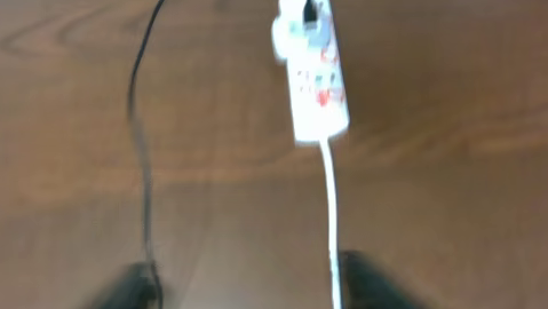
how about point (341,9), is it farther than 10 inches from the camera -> Yes.
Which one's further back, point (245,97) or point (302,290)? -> point (245,97)
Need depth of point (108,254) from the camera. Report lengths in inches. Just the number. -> 16.8
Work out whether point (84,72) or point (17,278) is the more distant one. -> point (84,72)
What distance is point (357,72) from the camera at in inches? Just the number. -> 19.5
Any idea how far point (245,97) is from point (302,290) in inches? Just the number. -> 9.6
